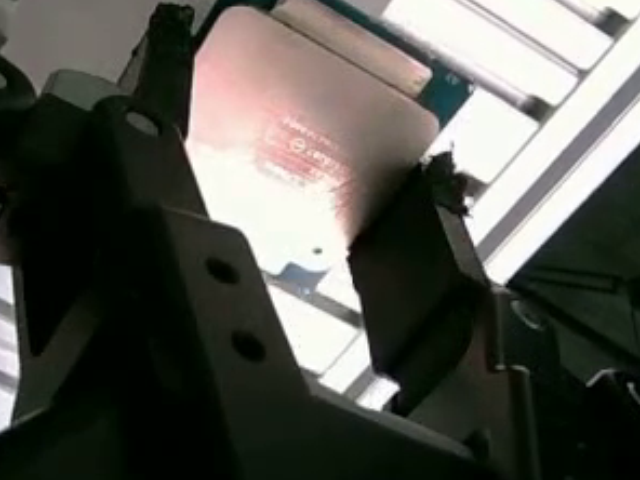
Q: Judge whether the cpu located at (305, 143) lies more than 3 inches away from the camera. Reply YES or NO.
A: YES
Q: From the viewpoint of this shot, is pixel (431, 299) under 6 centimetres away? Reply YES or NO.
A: NO
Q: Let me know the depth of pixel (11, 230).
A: approximately 10.4 centimetres
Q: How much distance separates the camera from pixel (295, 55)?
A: approximately 13.5 centimetres
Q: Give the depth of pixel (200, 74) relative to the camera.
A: approximately 13.6 centimetres
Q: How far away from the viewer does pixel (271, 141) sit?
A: approximately 14.4 centimetres
